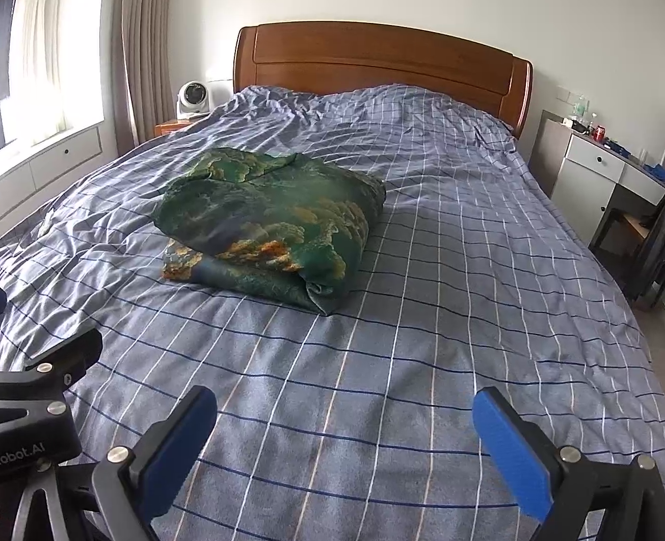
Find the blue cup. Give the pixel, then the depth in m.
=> I don't see the blue cup anywhere in the frame.
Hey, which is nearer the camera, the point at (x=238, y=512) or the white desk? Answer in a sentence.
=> The closer one is the point at (x=238, y=512).
